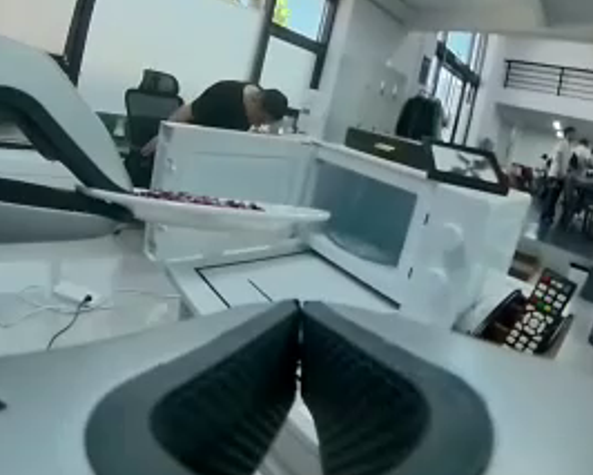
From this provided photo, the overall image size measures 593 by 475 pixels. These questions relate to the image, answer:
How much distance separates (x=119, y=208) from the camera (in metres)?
0.15

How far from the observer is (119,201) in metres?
0.14

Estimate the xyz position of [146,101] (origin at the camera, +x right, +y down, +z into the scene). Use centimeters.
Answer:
(-101.5, -85.4, 199.0)

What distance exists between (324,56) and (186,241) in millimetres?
3336

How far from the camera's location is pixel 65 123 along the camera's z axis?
128 millimetres

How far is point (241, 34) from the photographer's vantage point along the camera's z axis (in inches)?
104.90

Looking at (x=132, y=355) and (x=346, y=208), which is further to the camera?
(x=346, y=208)

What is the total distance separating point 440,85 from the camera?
3909 mm

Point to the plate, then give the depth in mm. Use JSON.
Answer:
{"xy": [235, 219], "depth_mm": 148}

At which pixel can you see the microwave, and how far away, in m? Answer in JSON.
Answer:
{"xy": [420, 208], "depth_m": 0.568}

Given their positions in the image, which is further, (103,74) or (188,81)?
(188,81)

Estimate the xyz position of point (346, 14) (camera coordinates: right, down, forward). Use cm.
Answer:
(53.5, -227.6, 293.6)

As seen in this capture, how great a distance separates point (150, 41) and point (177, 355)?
2.88 meters

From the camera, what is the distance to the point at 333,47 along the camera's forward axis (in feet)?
10.35

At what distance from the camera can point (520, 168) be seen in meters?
4.26

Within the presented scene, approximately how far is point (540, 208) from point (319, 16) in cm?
399.7

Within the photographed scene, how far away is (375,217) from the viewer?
2.908 feet

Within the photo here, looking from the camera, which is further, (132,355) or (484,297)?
(484,297)

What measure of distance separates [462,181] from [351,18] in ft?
10.67
